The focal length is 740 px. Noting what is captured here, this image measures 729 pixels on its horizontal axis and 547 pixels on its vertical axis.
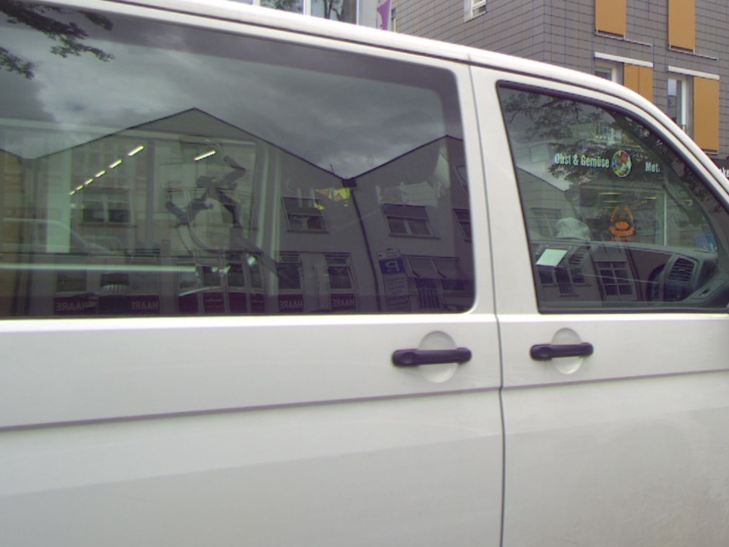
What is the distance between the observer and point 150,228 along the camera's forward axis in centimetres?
150

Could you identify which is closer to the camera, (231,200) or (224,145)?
(224,145)

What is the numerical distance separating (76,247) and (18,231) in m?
0.10

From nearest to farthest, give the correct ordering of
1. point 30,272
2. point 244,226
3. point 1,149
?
point 1,149 < point 244,226 < point 30,272

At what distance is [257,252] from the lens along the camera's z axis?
5.64 feet

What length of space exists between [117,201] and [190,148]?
6.6 inches

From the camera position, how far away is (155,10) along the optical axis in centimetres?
139

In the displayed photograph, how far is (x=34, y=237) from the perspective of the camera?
1.39 meters

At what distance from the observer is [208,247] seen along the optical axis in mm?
1769

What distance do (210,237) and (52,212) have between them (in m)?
0.29

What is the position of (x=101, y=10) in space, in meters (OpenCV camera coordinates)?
(-0.52, -0.51, 1.52)

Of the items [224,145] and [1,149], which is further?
[224,145]

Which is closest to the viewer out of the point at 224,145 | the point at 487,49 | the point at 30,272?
the point at 224,145

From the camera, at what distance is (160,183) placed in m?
1.51

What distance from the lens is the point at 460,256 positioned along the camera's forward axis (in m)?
1.89

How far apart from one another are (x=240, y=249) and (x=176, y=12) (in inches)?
19.7

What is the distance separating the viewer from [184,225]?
1478mm

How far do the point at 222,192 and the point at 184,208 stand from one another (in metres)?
0.11

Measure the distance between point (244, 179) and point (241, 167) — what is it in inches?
1.3

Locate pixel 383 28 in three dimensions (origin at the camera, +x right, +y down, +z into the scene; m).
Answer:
(0.04, -0.51, 1.59)

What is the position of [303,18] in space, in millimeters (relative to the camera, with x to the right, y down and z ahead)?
(-136, -558, 1682)

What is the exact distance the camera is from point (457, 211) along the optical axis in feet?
6.34

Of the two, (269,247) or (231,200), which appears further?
(231,200)
